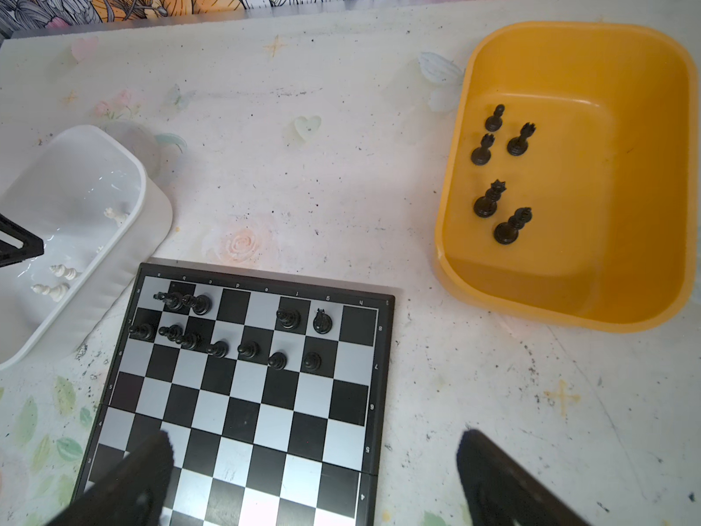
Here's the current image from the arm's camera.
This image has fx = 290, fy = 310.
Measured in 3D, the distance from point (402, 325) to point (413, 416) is 0.07 m.
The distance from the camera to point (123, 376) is 0.27 m.
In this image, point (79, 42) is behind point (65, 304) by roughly 0.20 m.
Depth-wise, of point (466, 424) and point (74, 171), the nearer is point (466, 424).
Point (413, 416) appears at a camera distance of 0.26 m.
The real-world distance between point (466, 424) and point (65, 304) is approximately 0.38 m.
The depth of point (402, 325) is 0.29 m.
